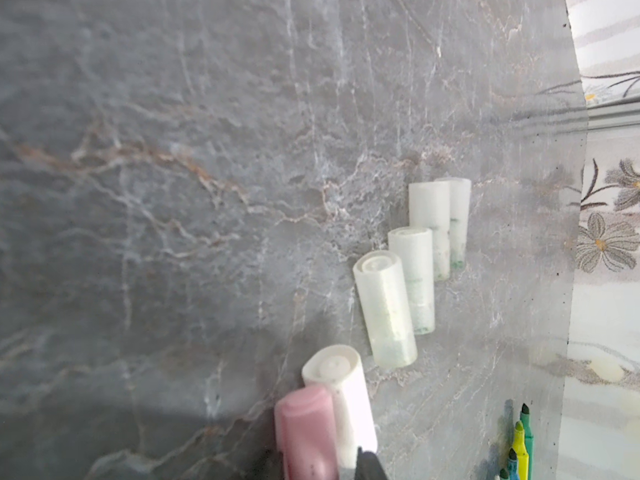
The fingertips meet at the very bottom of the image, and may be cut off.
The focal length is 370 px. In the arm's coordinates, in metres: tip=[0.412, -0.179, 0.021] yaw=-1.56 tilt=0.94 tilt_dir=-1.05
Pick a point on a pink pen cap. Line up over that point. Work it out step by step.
Pink pen cap: pixel (308, 445)
Where the gripper would land: (314, 469)
Offset right in the image ≈ -0.003 m
Offset up in the image ≈ 0.008 m
Image right, in the arm's axes = (cos(yaw), sin(yaw)) = (cos(-1.56), sin(-1.56)) = (0.011, -1.000)
Image up, in the arm's axes = (-sin(yaw), cos(yaw)) = (1.000, 0.011)
Move = offset right × image right + offset up × image up = -0.003 × (0.011, -1.000) + 0.008 × (1.000, 0.011) = (0.008, 0.003) m
Goal = tip + move = (0.412, -0.179) + (0.008, 0.003) = (0.420, -0.176) m
Distance to move = √(0.008² + 0.003²) = 0.009 m
Lined up before moving (within 0.02 m)? 0.009 < 0.02, so yes
